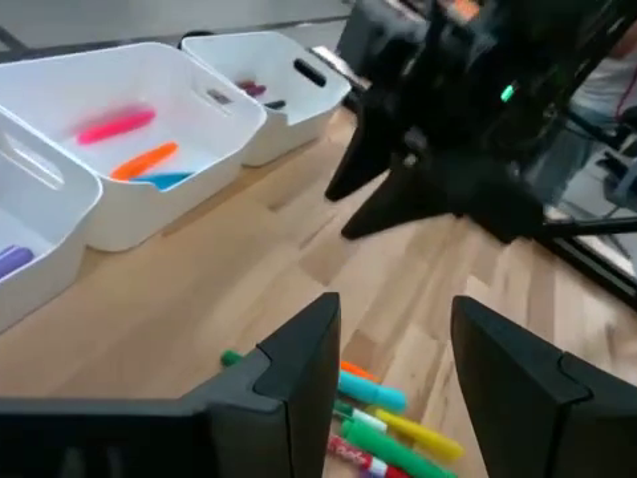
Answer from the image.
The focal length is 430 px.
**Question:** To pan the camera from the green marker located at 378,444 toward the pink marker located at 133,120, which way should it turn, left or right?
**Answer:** left

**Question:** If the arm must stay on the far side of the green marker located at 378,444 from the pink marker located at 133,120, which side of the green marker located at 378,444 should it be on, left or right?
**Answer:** right

